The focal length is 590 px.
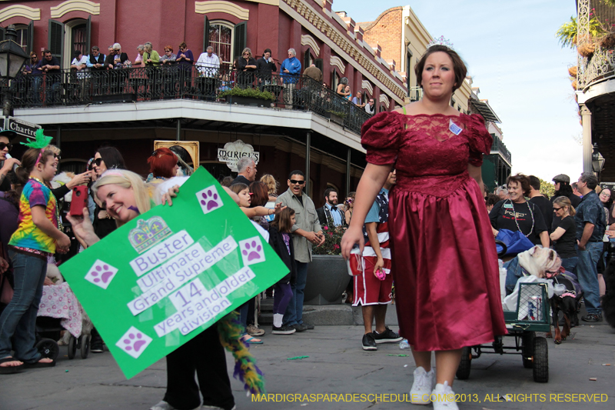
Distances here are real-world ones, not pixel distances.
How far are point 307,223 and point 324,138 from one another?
490 inches

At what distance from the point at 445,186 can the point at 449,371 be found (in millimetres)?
1037

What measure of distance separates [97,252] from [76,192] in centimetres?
117

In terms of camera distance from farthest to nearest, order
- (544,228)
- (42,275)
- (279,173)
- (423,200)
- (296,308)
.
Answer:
(279,173) → (296,308) → (544,228) → (42,275) → (423,200)

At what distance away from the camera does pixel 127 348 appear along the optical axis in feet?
9.58

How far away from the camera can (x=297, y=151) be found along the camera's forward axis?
2120 centimetres

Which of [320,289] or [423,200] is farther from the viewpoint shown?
[320,289]

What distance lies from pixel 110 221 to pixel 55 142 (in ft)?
49.8

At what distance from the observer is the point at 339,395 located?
12.2 ft

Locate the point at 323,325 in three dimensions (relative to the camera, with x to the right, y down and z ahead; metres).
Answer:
(0.23, 1.75, 8.63)

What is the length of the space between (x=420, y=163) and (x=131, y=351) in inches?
74.6

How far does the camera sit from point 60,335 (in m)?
6.30

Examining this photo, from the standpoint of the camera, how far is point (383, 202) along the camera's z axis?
20.4 feet

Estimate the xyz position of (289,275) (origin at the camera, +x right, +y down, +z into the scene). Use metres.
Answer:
(-0.22, 0.87, 7.40)

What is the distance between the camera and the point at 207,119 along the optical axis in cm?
1661

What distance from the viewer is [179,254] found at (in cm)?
315

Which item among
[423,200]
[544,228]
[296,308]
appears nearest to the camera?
[423,200]

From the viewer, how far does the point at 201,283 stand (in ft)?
10.2

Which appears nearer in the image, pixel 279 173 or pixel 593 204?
pixel 593 204

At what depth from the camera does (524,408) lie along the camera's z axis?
3422mm

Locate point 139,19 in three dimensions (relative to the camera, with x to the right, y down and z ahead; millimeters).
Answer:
(-5164, -5696, 18281)

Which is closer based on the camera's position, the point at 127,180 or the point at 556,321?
the point at 127,180

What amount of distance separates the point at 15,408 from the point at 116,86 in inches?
575
